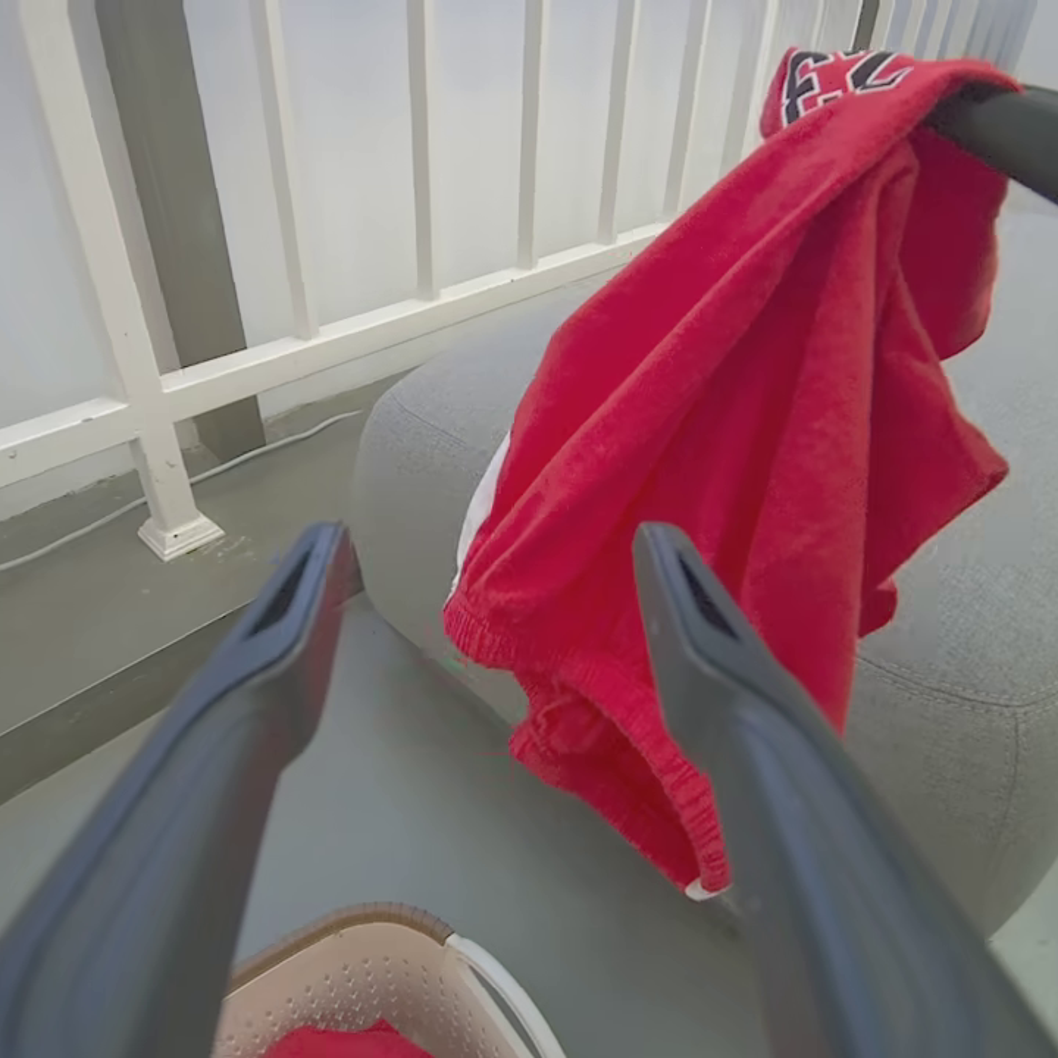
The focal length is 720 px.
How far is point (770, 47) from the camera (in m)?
1.27
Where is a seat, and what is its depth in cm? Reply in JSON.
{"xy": [1041, 498], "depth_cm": 42.7}
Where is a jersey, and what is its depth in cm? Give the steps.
Location: (747, 384)
Opposite edges: (578, 310), (930, 538)
Size in pixels = √((930 - 578)² + (538 - 310)²) = 419 px
True size ≈ 12.7 cm
Distance = focal length · true size / size in pixels = 720 · 12.7 / 419 = 21.8 cm
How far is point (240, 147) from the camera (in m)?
0.88
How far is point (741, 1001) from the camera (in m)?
0.51
